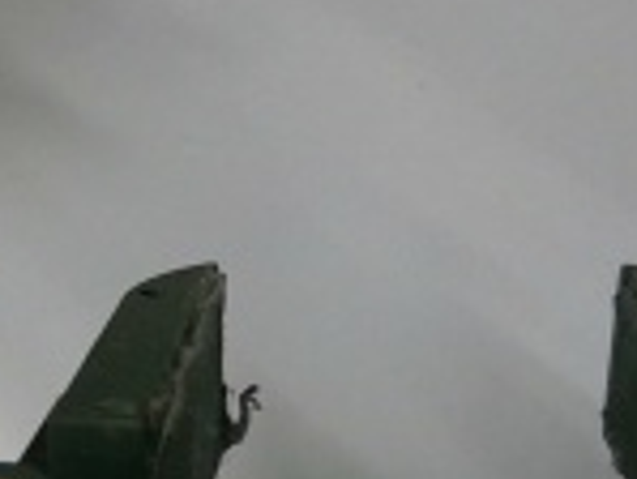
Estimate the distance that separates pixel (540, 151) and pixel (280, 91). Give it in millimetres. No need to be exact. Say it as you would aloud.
fifty-six millimetres
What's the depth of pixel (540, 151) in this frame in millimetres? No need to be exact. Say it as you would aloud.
one hundred eighty-five millimetres
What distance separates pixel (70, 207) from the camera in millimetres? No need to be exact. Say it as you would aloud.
one hundred eighty millimetres
